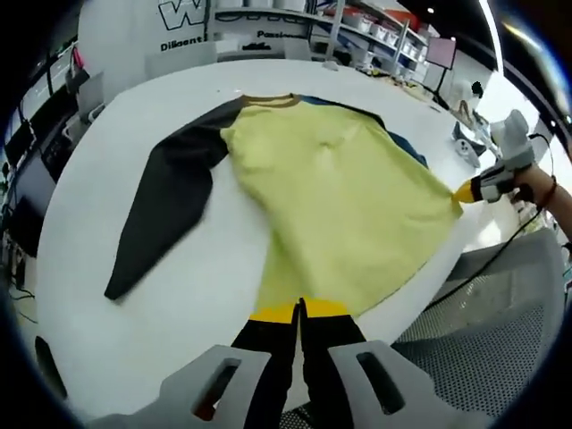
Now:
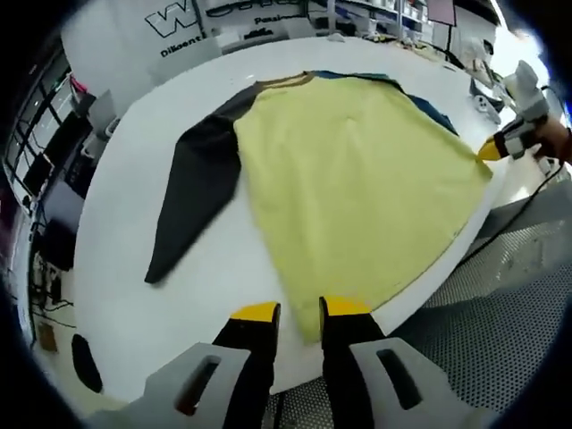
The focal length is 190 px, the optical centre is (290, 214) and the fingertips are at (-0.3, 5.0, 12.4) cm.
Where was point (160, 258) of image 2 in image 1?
[121, 273]
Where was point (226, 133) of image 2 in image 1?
[204, 147]
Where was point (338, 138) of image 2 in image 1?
[317, 163]
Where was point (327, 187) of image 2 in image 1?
[302, 207]
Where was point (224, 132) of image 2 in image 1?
[202, 145]
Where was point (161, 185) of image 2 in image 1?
[130, 191]
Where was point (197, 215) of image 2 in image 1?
[161, 233]
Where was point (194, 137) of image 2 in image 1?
[171, 145]
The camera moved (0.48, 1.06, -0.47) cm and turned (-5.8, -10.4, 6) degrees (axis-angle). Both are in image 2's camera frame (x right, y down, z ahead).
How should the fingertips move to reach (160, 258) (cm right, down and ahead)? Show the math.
In image 1: (121, 273)
Lens distortion: too large to triangulate
Estimated depth ≈ 16.5 cm
Right of the camera ≈ -13.9 cm
Down from the camera ≈ 4.7 cm
From the fingertips = (right, down, depth) - fingertips = (-13.9, 4.7, 16.5) - (-0.3, 5.0, 12.4) = (-13.6, -0.3, 4.1) cm
Would closing now pinch that exact spot? no
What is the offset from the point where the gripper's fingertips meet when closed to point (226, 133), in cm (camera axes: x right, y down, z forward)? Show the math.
In image 1: (204, 147)
Lens distortion: too large to triangulate
Estimated depth ≈ 24.2 cm
Right of the camera ≈ -9.1 cm
Down from the camera ≈ -11.5 cm
From the fingertips = (right, down, depth) - fingertips = (-9.1, -11.5, 24.2) - (-0.3, 5.0, 12.4) = (-8.8, -16.5, 11.8) cm
Would closing now pinch that exact spot? no
